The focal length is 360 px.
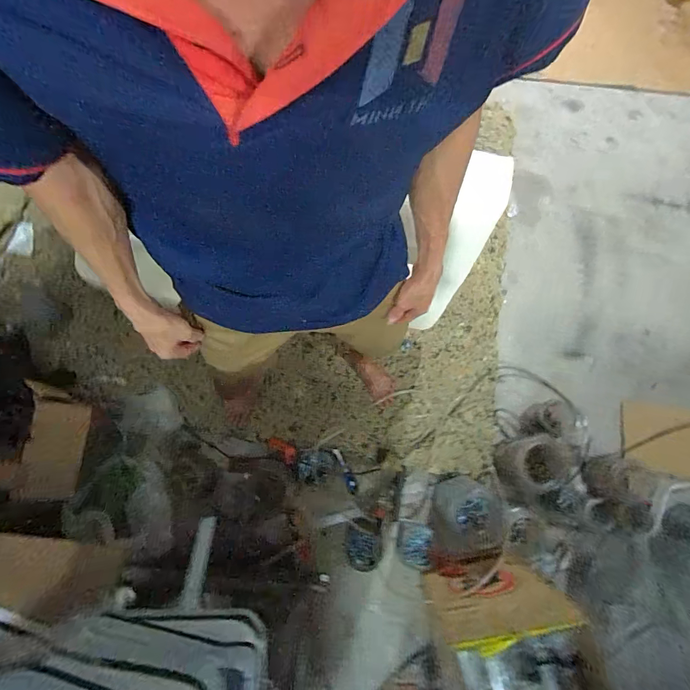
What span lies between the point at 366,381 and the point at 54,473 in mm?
1082

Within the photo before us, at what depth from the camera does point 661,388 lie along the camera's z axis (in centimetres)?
135.1

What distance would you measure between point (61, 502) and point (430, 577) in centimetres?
119.6

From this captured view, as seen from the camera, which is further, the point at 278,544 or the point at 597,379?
the point at 597,379

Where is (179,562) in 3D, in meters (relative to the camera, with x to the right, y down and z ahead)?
(-0.505, 0.664, 1.107)

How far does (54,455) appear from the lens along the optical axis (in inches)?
46.04

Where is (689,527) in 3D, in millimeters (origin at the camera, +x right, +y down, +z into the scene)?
(1134, 601, 1196)

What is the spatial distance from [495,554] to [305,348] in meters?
0.90

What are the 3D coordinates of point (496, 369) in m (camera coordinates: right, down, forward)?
(0.568, 0.094, 1.365)

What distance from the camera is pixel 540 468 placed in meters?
1.22

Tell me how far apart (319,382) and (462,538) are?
692 mm

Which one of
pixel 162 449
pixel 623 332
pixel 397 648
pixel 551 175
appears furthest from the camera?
pixel 551 175

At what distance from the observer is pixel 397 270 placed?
1.691ft

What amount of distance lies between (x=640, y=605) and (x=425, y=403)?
89.8 cm

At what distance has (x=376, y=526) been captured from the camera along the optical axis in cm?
116.0

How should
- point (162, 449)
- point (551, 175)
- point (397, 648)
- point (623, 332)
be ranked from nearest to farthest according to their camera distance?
point (397, 648) → point (162, 449) → point (623, 332) → point (551, 175)

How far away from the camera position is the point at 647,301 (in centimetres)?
148.4

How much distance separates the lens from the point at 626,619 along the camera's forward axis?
1.14 meters

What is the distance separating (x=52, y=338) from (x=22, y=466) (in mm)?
510

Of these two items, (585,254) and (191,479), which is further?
(585,254)

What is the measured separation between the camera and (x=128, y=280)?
468mm

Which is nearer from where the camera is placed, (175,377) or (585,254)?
(175,377)

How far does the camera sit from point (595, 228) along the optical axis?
5.296 feet
